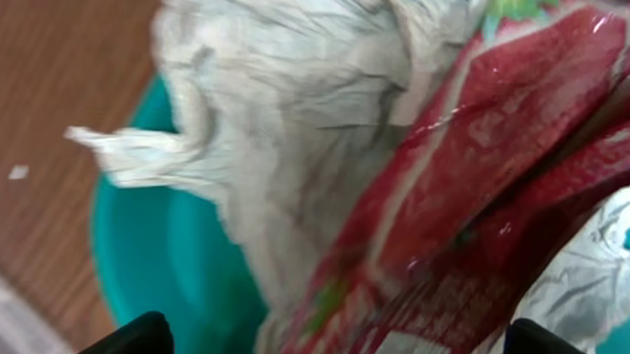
What distance is pixel (x=527, y=134) from the camera at?

71 mm

What's the 3D distance pixel (x=594, y=204) to pixel (x=560, y=193)?

8 mm

What's the depth to pixel (x=487, y=318)?

96 mm

Which of pixel (x=594, y=204) and pixel (x=33, y=44) is the camera farther from?

pixel (x=33, y=44)

From where the camera is, is pixel (x=130, y=157) the more distant one compared to pixel (x=601, y=116)? (yes/no)

yes

